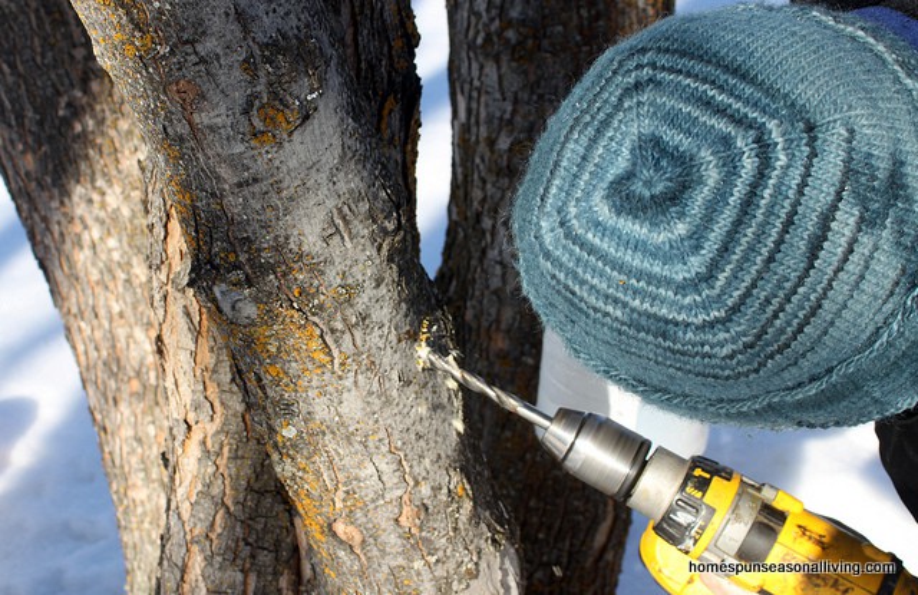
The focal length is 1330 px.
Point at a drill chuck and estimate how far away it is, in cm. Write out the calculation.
Pixel: (597, 450)
Edge pixels: (551, 425), (640, 475)
Span in pixels = √((640 - 551)² + (475 - 425)²) = 102 px
Real span ≈ 6.2 cm
Distance = focal length × real span / span in pixels = 1330 × 6.2 / 102 = 80.8 cm
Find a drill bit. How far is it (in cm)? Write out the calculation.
Pixel: (486, 389)
Edge pixels: (420, 353), (550, 425)
Span in pixels = √((550 - 420)² + (425 - 353)²) = 149 px
Real span ≈ 9.2 cm
Distance = focal length × real span / span in pixels = 1330 × 9.2 / 149 = 82.1 cm
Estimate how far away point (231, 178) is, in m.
0.711
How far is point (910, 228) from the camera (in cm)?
70.2
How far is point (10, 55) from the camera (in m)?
1.024
